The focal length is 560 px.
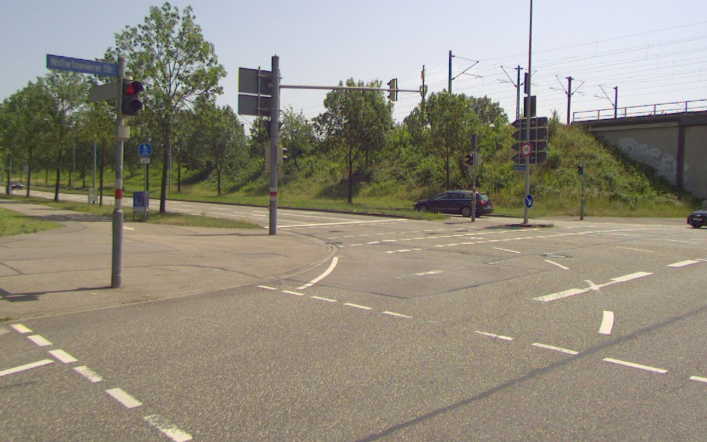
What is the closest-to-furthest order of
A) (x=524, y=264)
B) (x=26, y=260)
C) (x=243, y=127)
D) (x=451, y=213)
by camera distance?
(x=26, y=260) → (x=524, y=264) → (x=451, y=213) → (x=243, y=127)

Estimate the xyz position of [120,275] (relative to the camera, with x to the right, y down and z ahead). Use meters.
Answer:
(-4.02, 0.91, 9.46)

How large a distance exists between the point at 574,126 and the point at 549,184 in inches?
380

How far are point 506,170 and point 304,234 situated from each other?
2821 centimetres

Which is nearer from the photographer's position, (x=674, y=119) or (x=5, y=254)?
(x=5, y=254)

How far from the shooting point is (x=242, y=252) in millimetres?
13748

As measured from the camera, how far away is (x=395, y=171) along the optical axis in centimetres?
5667

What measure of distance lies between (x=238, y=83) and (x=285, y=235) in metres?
5.35

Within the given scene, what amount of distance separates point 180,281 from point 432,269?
5.01m

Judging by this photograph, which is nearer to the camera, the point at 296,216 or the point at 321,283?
the point at 321,283

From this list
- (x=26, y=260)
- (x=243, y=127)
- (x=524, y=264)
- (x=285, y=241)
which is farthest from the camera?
(x=243, y=127)

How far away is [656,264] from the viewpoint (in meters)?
12.7

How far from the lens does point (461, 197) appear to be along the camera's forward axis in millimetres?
33109

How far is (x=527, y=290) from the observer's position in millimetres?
9324

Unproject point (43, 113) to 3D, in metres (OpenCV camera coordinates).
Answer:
(-25.33, -8.45, 43.80)

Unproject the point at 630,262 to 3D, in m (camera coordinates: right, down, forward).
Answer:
(5.99, 0.86, 12.89)

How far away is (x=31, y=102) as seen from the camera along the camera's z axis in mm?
41613

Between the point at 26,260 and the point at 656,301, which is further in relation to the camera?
the point at 26,260

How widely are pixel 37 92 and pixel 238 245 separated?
111 ft

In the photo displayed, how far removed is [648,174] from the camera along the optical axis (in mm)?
40629

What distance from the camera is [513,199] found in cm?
4253

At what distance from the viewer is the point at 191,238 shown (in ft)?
52.2

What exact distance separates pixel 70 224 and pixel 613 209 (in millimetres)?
31949
